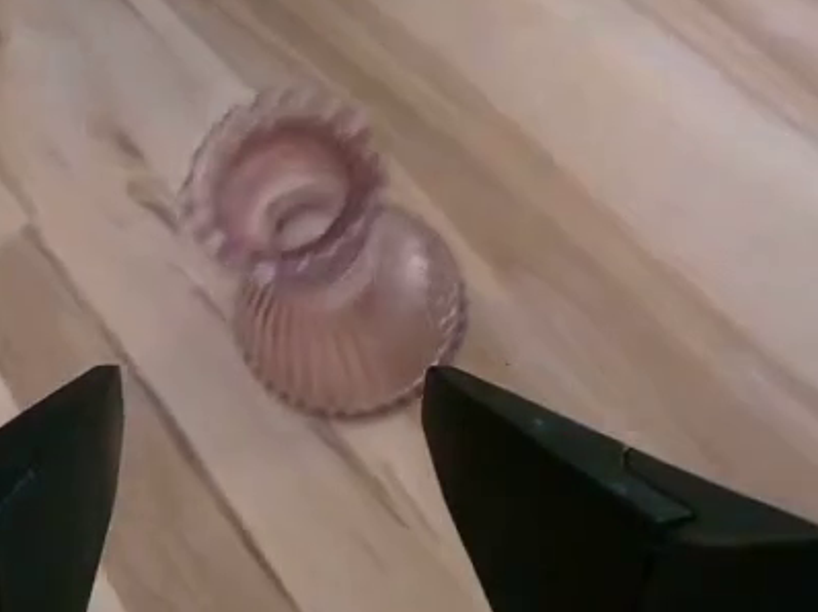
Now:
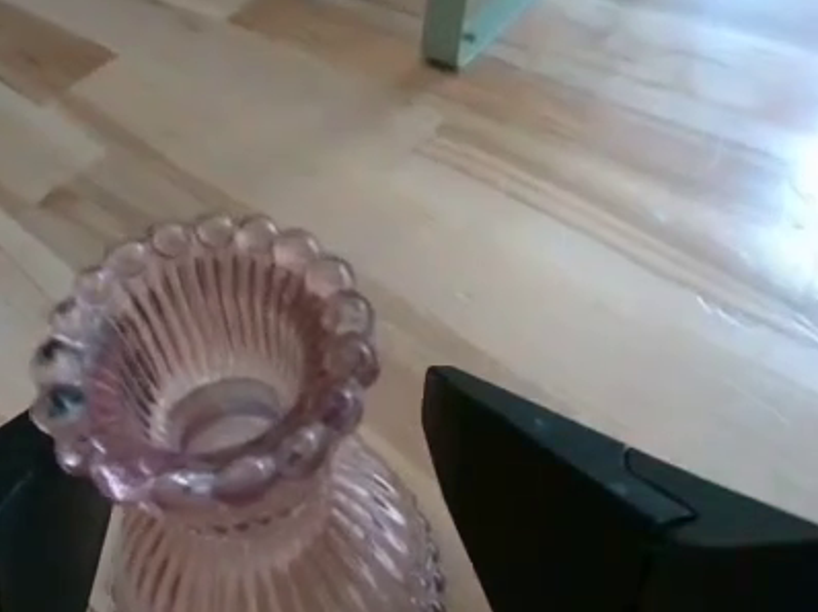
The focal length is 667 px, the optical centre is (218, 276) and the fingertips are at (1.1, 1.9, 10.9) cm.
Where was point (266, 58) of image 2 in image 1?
out of view
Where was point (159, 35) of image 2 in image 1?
out of view
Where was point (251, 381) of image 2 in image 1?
[313, 189]
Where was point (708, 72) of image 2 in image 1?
out of view
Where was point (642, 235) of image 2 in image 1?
[750, 49]
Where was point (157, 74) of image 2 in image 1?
out of view
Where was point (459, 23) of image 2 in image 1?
out of view
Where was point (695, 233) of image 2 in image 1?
[808, 49]
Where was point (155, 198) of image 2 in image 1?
out of view
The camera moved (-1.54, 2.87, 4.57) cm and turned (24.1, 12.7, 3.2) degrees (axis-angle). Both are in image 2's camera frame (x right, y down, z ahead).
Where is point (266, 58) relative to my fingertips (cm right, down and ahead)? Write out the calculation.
In image 1: out of view, so can't triangulate
Depth by eye ≈ 27.7 cm
Right of the camera = (x - centre x) × depth / focal length = (266 - 218) × 27.7 / 667 = 2.0 cm
Down from the camera = (y - centre y) × depth / focal length = (58 - 276) × 27.7 / 667 = -9.1 cm
From the fingertips = (right, down, depth) - fingertips = (2.0, -9.1, 27.7) - (1.1, 1.9, 10.9) = (0.9, -11.0, 16.8) cm
If I closed now, would that point be between the fingertips? no
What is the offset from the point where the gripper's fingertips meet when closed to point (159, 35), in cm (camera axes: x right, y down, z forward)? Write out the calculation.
In image 1: out of view, so can't triangulate
Depth by eye ≈ 30.3 cm
Right of the camera = (x - centre x) × depth / focal length = (159 - 218) × 30.3 / 667 = -2.7 cm
Down from the camera = (y - centre y) × depth / focal length = (35 - 276) × 30.3 / 667 = -10.9 cm
From the fingertips = (right, down, depth) - fingertips = (-2.7, -10.9, 30.3) - (1.1, 1.9, 10.9) = (-3.8, -12.8, 19.4) cm
If I closed now, would that point be between the fingertips? no
